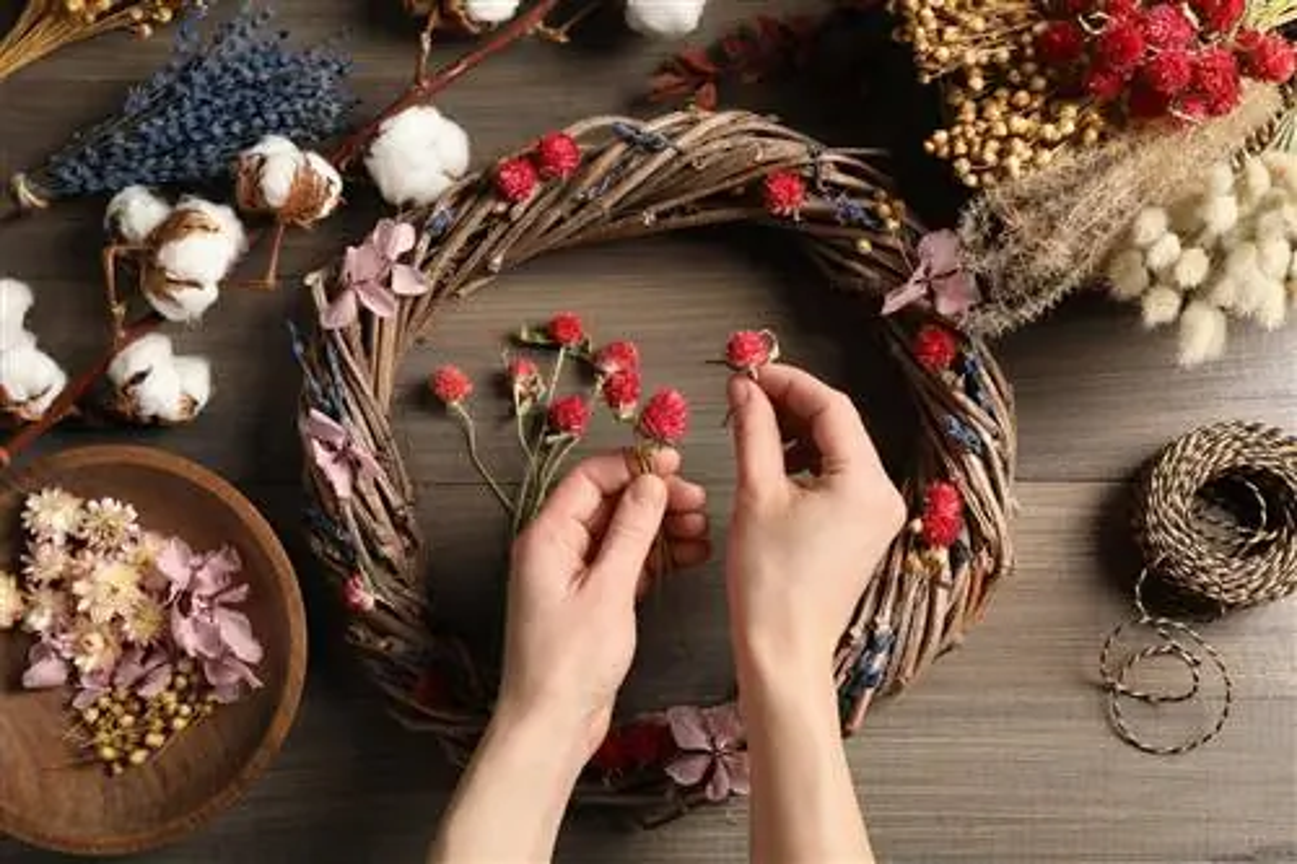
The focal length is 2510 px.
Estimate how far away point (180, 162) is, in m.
1.27
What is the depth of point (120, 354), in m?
1.27
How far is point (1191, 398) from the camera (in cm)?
129.5
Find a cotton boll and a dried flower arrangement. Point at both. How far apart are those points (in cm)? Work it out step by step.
Cotton boll: pixel (418, 156), depth ≈ 126.1 cm
Dried flower arrangement: pixel (605, 211), depth ≈ 124.4 cm
Offset across the image ≈ 9.8 cm
Depth offset = 126.1 - 124.4 = 1.7 cm
Distance = sqrt(offset across the image^2 + depth offset^2) = sqrt(9.8^2 + 1.7^2) = 9.9 cm
